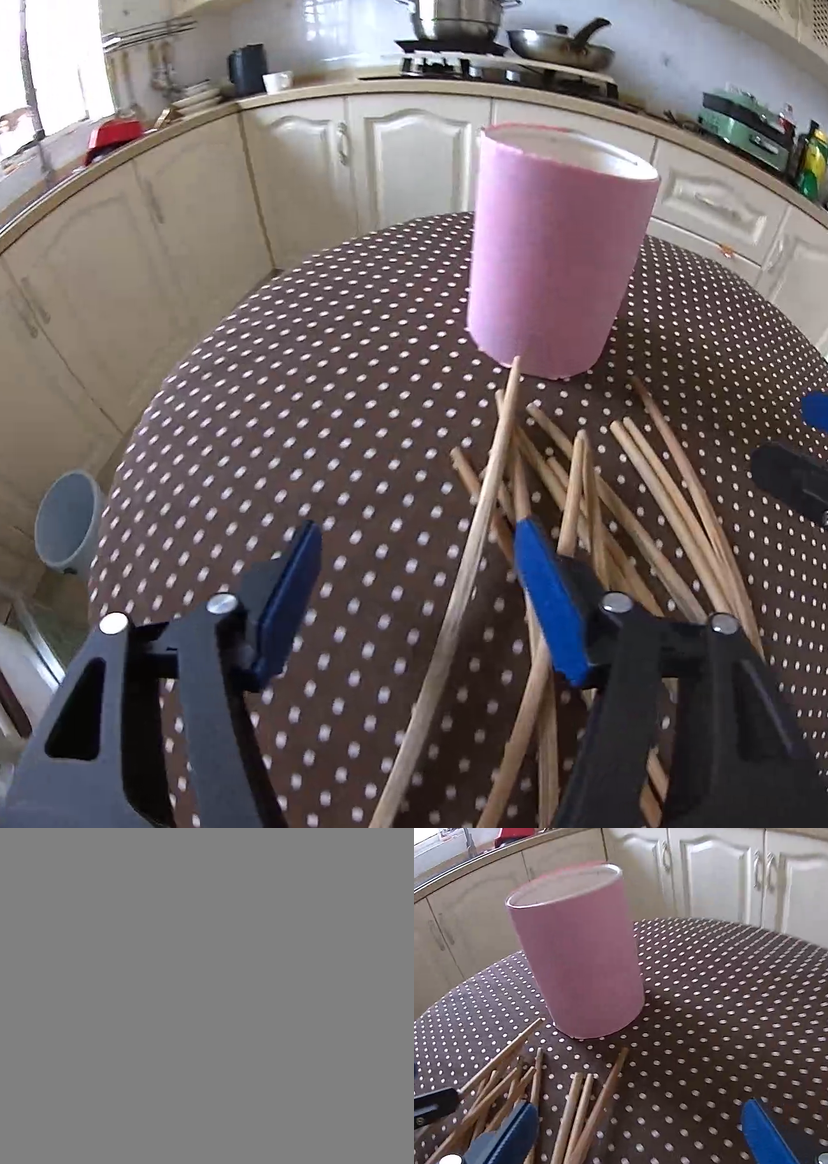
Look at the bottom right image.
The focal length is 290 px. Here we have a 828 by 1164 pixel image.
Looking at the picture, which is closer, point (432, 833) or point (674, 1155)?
point (674, 1155)

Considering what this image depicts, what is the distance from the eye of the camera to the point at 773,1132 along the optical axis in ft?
0.257

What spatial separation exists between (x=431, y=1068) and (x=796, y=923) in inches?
39.72

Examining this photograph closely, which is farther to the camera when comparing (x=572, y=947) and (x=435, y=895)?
(x=435, y=895)

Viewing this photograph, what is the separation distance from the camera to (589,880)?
8.07 inches

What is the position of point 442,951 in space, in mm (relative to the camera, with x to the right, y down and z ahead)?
(-676, -182, 956)

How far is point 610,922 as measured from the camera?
171 millimetres

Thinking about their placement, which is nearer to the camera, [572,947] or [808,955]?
[572,947]

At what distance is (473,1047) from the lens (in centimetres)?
23.0

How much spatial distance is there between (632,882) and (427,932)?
0.916 metres

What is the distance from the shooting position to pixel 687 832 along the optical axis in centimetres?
94.7

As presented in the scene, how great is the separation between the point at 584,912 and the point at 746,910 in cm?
96.0

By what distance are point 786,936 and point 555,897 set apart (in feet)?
0.782

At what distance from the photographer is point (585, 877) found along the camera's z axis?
0.206 meters

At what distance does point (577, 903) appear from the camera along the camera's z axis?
0.509 ft

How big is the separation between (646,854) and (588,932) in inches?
45.07

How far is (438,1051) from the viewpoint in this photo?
23.6 centimetres

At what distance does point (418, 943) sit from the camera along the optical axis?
2.865 ft

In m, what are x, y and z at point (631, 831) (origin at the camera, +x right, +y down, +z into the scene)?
(0.033, -0.717, 1.129)

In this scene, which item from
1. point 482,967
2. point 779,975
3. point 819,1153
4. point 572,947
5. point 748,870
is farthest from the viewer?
point 482,967

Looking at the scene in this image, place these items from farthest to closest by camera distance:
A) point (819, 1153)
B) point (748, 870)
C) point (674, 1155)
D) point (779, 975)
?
point (748, 870)
point (779, 975)
point (674, 1155)
point (819, 1153)

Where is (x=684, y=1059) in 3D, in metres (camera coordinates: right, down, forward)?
(0.041, 0.041, 0.184)

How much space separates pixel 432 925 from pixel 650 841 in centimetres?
90.6
